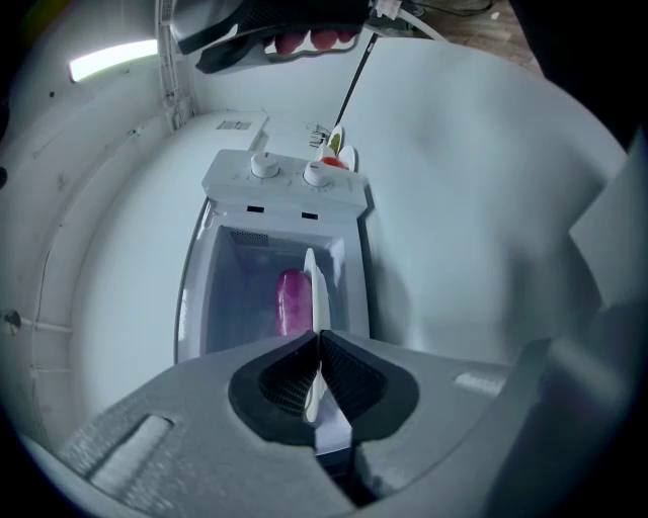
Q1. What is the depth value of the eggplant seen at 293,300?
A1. 14.8 centimetres

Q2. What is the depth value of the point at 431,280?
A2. 13.5 centimetres

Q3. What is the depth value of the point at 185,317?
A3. 13.4 centimetres

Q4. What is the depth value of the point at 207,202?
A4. 18.1 centimetres

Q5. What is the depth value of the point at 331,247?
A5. 25.4 centimetres

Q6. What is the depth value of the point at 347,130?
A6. 36.0 centimetres

